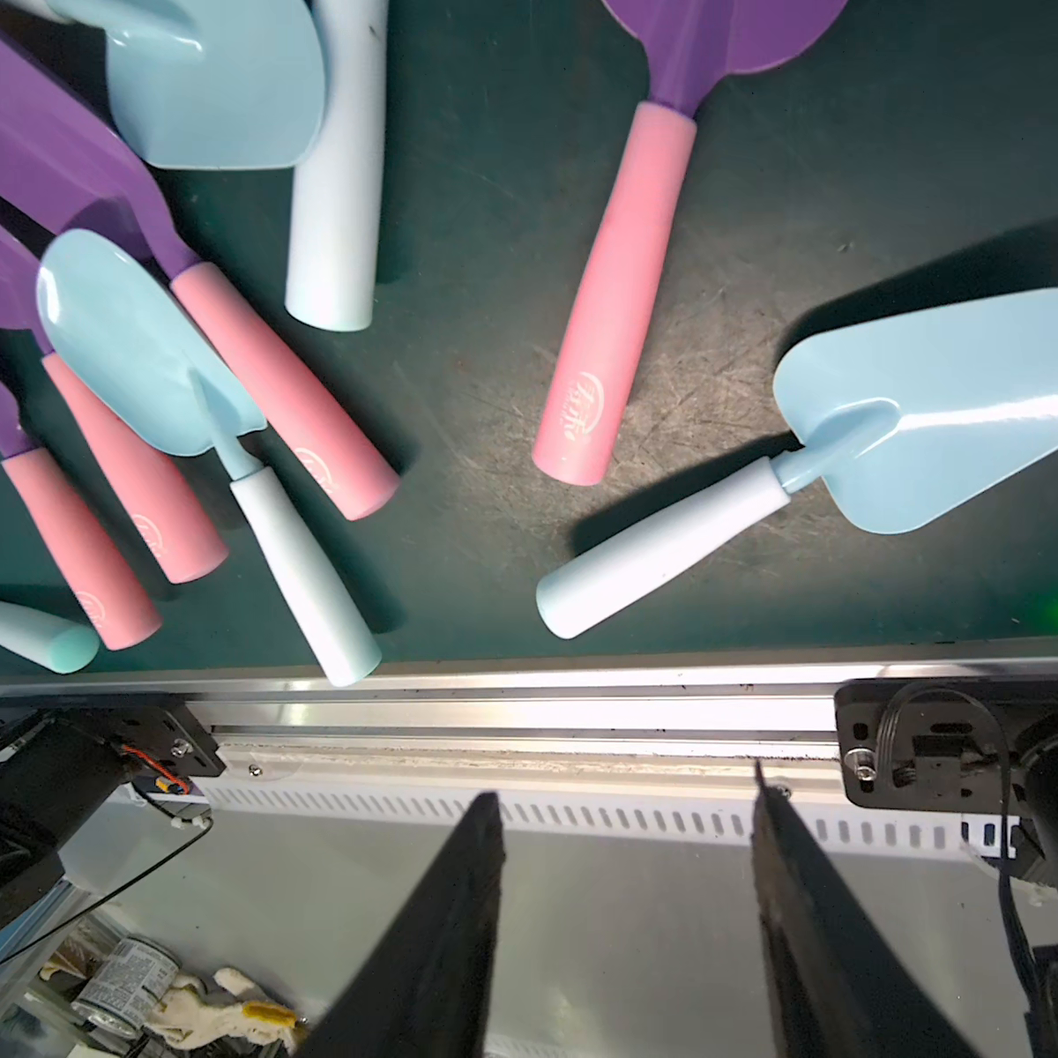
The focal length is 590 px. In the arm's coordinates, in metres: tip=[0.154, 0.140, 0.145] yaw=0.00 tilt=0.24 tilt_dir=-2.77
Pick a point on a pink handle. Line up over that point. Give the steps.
Pink handle: pixel (624, 266)
Spot straight below the gripper: (708, 438)
Gap right in the picture: about -0.027 m
Gap up in the picture: about 0.057 m
Picture right, in the arm's axes = (cos(yaw), sin(yaw)) = (cos(0.00), sin(0.00)) = (1.000, 0.000)
Picture up, in the arm's axes = (-sin(yaw), cos(yaw)) = (0.000, 1.000)
Move = gap right * picture right + gap up * picture up = -0.027 * (1.000, 0.000) + 0.057 * (0.000, 1.000) = (-0.027, 0.057) m
Goal = tip + move = (0.154, 0.140) + (-0.027, 0.057) = (0.127, 0.197) m
Length of the move = sqrt((-0.027)^2 + 0.057^2) = 0.063 m
Lined up already (within 0.02 m)? 0.063 >= 0.02, so no
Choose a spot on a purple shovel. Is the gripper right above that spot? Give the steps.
Purple shovel: pixel (706, 38)
Spot straight below the gripper: (708, 438)
Gap right in the picture: about -0.009 m
Gap up in the picture: about 0.107 m
Picture right, in the arm's axes = (cos(yaw), sin(yaw)) = (cos(0.00), sin(0.00)) = (1.000, 0.000)
Picture up, in the arm's axes = (-sin(yaw), cos(yaw)) = (0.000, 1.000)
Move = gap right * picture right + gap up * picture up = -0.009 * (1.000, 0.000) + 0.107 * (0.000, 1.000) = (-0.009, 0.107) m
Goal = tip + move = (0.154, 0.140) + (-0.009, 0.107) = (0.145, 0.247) m
Length of the move = sqrt((-0.009)^2 + 0.107^2) = 0.107 m
Lined up (within 0.02 m)? 0.107 >= 0.02, so no
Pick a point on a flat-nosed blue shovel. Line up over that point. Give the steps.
Flat-nosed blue shovel: pixel (929, 402)
Spot straight below the gripper: (708, 438)
Gap right in the picture: about 0.064 m
Gap up in the picture: about 0.024 m
Picture right, in the arm's axes = (cos(yaw), sin(yaw)) = (cos(0.00), sin(0.00)) = (1.000, 0.000)
Picture up, in the arm's axes = (-sin(yaw), cos(yaw)) = (0.000, 1.000)
Move = gap right * picture right + gap up * picture up = 0.064 * (1.000, 0.000) + 0.024 * (0.000, 1.000) = (0.064, 0.024) m
Goal = tip + move = (0.154, 0.140) + (0.064, 0.024) = (0.218, 0.164) m
Length of the move = sqrt(0.064^2 + 0.024^2) = 0.068 m
Lined up already (within 0.02 m)? 0.068 >= 0.02, so no
